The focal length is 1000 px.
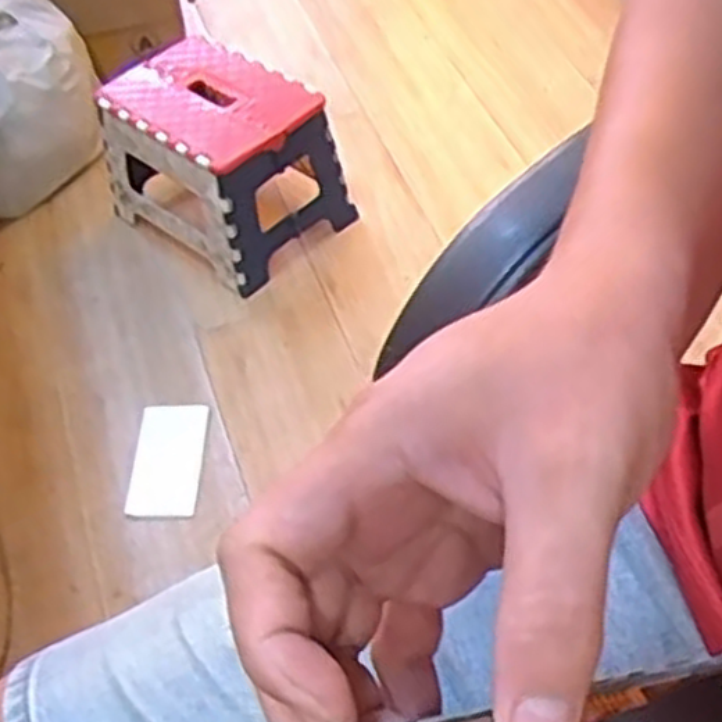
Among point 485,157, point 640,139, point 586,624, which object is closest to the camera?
point 586,624

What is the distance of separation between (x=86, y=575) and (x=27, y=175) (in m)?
0.696

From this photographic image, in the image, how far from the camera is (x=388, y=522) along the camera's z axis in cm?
25.0

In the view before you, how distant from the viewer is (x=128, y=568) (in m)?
1.124

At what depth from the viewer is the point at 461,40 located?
185.2 centimetres

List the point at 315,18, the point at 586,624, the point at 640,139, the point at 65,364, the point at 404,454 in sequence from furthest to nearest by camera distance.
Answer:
the point at 315,18 → the point at 65,364 → the point at 640,139 → the point at 404,454 → the point at 586,624

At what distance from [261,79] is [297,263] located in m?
0.254

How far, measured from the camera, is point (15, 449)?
4.150 ft

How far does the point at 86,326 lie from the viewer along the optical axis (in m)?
1.417

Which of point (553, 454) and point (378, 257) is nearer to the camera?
point (553, 454)

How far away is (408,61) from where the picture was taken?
70.73 inches

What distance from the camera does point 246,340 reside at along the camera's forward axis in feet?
4.487

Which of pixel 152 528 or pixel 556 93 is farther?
pixel 556 93

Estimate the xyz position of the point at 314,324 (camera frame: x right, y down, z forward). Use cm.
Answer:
(-6.4, -4.9, 138.2)

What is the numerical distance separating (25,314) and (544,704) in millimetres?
1334

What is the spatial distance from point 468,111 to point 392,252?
1.238 feet

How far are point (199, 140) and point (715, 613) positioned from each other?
3.506ft

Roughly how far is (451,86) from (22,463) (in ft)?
3.198

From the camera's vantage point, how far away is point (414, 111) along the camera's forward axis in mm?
1683

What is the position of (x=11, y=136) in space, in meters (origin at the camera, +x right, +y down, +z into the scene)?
(-0.503, -0.322, 1.481)

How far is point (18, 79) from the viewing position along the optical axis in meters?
1.481

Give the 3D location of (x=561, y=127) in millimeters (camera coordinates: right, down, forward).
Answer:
(333, -386, 1680)
